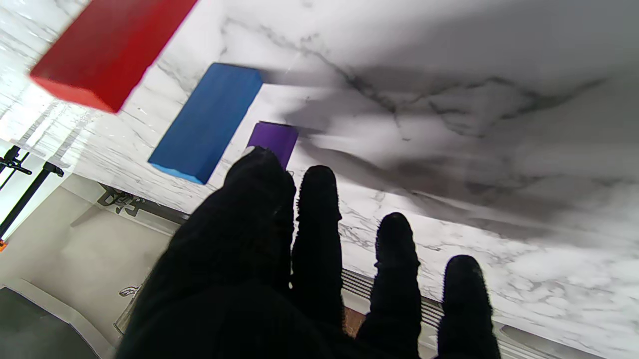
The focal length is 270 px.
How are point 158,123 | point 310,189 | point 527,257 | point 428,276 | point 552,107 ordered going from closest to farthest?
point 552,107, point 310,189, point 527,257, point 158,123, point 428,276

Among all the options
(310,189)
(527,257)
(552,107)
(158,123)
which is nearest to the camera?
(552,107)

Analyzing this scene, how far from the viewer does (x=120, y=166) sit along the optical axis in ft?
1.252

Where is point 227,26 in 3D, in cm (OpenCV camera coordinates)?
(-2.6, -4.9, 8.1)

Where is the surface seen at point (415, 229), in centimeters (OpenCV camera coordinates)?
(6.6, 2.5, 17.7)

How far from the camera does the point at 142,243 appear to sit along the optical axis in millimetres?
705

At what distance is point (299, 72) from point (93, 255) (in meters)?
0.887

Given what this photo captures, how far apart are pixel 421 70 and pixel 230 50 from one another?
0.197ft

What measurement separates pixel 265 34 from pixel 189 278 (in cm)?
6.9

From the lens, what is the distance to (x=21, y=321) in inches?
25.99

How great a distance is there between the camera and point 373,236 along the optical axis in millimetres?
229

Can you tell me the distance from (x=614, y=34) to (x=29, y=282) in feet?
3.522

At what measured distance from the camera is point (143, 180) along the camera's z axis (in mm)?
408

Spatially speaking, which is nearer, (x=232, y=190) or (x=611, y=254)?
(x=232, y=190)

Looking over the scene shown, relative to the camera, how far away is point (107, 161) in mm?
378

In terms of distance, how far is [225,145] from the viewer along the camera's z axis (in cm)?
9.0

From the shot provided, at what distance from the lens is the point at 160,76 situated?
122 mm

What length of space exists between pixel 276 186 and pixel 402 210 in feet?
0.317

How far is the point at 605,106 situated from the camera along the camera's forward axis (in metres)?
0.061

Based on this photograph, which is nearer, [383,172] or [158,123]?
[383,172]

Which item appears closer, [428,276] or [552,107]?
[552,107]

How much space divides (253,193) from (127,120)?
0.572ft

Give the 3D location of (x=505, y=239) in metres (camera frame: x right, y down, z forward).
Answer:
(0.100, 0.025, 0.141)
